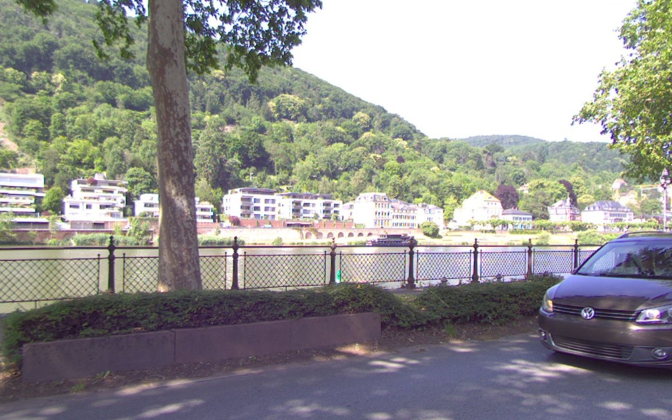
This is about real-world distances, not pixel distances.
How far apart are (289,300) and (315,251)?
16.3ft

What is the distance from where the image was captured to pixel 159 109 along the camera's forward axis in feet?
23.3

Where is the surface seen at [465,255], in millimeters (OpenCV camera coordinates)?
(3673, 1279, 14180)

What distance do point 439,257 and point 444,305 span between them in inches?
235

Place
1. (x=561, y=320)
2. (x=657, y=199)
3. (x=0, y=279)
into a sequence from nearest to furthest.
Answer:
(x=561, y=320) < (x=0, y=279) < (x=657, y=199)

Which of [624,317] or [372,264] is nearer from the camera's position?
[624,317]

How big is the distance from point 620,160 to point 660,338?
3004cm

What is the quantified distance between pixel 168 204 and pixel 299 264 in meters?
4.42

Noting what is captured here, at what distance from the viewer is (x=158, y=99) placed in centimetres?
714

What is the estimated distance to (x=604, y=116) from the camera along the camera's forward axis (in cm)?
2647

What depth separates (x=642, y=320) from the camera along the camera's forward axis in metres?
5.63

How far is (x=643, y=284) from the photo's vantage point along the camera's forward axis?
5.98 meters

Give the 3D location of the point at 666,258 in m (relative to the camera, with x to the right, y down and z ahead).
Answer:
(5.30, 0.77, 8.25)

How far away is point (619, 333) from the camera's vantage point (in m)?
5.81

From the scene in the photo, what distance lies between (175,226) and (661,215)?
19525mm

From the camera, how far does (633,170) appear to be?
31.7m

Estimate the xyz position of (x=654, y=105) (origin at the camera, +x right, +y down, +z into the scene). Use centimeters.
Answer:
(1490, -473, 2431)

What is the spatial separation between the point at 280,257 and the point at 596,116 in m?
23.1

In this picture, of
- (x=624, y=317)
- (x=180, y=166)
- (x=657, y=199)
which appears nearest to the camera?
(x=624, y=317)

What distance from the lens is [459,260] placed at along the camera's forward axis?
14151 mm

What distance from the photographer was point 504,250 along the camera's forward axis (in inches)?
594

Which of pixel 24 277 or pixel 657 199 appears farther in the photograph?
pixel 657 199

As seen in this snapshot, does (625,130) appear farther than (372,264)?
Yes
